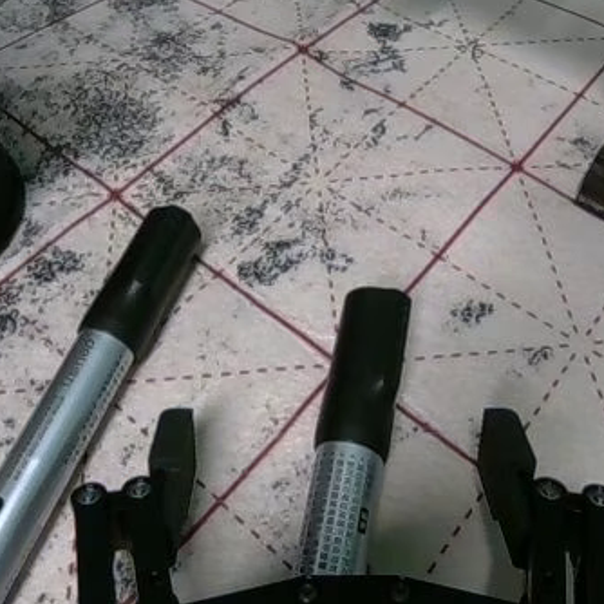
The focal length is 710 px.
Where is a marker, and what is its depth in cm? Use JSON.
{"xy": [125, 315], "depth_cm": 19.8}
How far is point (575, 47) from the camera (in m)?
0.297
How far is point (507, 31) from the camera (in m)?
0.304
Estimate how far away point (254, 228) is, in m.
0.237
